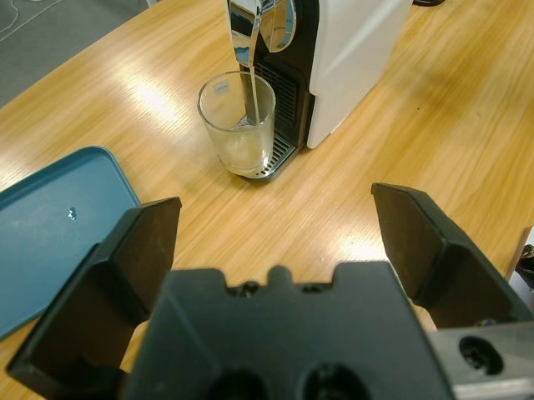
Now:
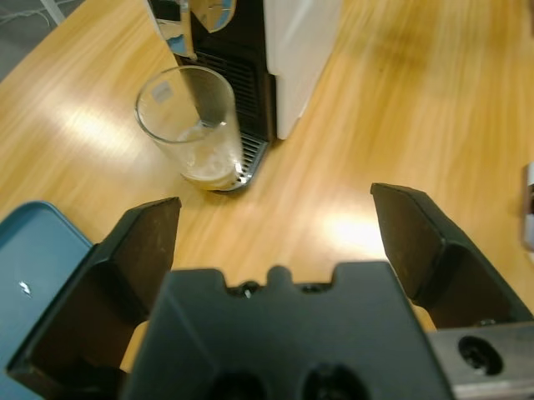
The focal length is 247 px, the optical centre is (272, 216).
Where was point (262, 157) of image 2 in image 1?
[288, 159]
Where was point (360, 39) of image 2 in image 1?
[406, 77]
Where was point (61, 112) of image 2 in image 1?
[136, 81]
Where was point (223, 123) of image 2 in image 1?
[262, 123]
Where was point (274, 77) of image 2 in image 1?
[314, 96]
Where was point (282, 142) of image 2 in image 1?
[309, 150]
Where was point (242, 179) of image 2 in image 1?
[265, 172]
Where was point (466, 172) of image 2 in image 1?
[468, 219]
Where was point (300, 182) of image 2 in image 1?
[315, 188]
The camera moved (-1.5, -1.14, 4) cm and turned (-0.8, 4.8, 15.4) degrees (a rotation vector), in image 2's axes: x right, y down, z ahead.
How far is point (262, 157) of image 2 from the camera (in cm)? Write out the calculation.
In image 1: (288, 159)
Lens distortion: small
With the camera's turn undone = (288, 159) rotated by (0.8, -4.8, -15.4) degrees = (251, 156)
Disparity in x = 251 − 262 = -11 px
Pixels from centre = 251 − 272 = -21 px
Depth = (focal length × move right − pixels from centre × move ahead) ÷ disparity = (247 × (-1.5) − (-21) × 4) ÷ (-11) = (-370.5 − (-84)) ÷ (-11) = -286.5 ÷ (-11) = 26.0 cm
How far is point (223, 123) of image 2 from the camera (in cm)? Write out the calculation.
In image 1: (262, 123)
Lens distortion: small
With the camera's turn undone = (262, 123) rotated by (0.8, -4.8, -15.4) degrees = (216, 127)
Disparity in x = 216 − 223 = -7 px, too small to triangulate
Depth by eye ≈ 18.1 cm
